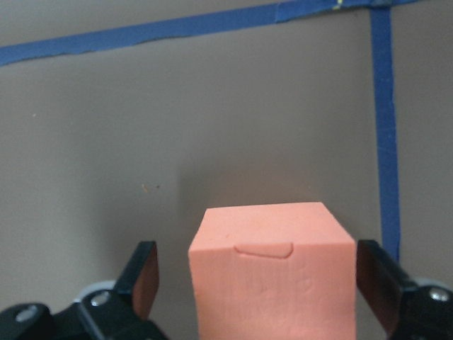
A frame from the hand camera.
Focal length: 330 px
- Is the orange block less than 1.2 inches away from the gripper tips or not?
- no
